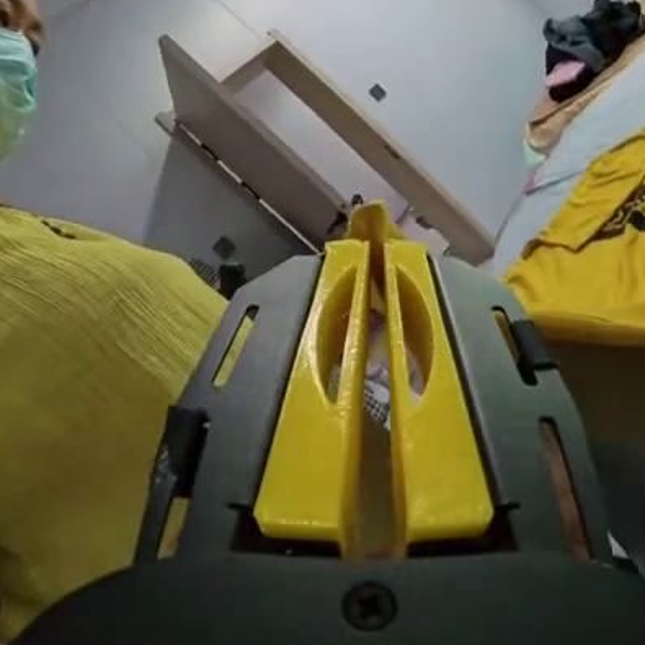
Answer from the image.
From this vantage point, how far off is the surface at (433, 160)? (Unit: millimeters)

Depth: 3716mm.

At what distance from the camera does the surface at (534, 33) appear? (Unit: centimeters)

Close to 391.6cm.

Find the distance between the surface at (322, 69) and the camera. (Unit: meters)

Estimated at 3.542m.

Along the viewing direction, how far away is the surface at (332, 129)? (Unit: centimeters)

I'd estimate 390.6cm.

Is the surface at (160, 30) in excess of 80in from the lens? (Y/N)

Y

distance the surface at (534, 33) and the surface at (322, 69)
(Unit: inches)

Roughly 99.3in.

